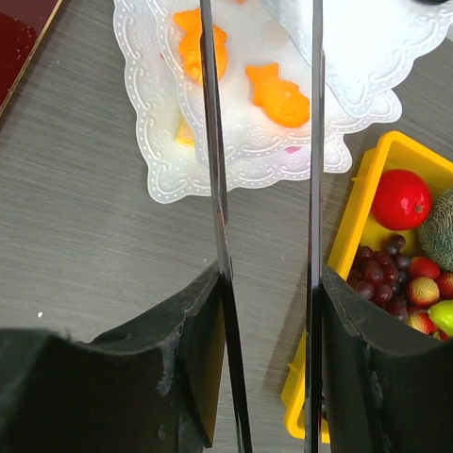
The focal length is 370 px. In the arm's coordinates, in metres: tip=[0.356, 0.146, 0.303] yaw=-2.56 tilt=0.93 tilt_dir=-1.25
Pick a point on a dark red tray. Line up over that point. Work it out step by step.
Dark red tray: at (9, 25)
Spot straight below the gripper: (190, 244)
Gap right in the image: about -0.174 m
Gap up in the image: about 0.209 m
Image right, in the arm's axes = (cos(yaw), sin(yaw)) = (cos(-2.56), sin(-2.56)) = (-0.836, -0.549)
Image up, in the arm's axes = (-sin(yaw), cos(yaw)) = (0.549, -0.836)
Move = gap right * image right + gap up * image up = -0.174 * (-0.836, -0.549) + 0.209 * (0.549, -0.836) = (0.260, -0.079) m
New position = tip + move = (0.356, 0.146) + (0.260, -0.079) = (0.616, 0.067) m
Distance to move = sqrt(0.260^2 + (-0.079)^2) = 0.272 m
Lined up before the move (within 0.02 m)? 0.272 >= 0.02, so no
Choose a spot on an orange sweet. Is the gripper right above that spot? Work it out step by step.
Orange sweet: at (280, 98)
Spot straight below the gripper: (190, 244)
Gap right in the image: about 0.052 m
Gap up in the image: about 0.123 m
Image right, in the arm's axes = (cos(yaw), sin(yaw)) = (cos(-2.56), sin(-2.56)) = (-0.836, -0.549)
Image up, in the arm's axes = (-sin(yaw), cos(yaw)) = (0.549, -0.836)
Move = gap right * image right + gap up * image up = 0.052 * (-0.836, -0.549) + 0.123 * (0.549, -0.836) = (0.024, -0.131) m
New position = tip + move = (0.356, 0.146) + (0.024, -0.131) = (0.380, 0.015) m
Distance to move = sqrt(0.024^2 + (-0.131)^2) = 0.133 m
Lined up (within 0.02 m)? 0.133 >= 0.02, so no
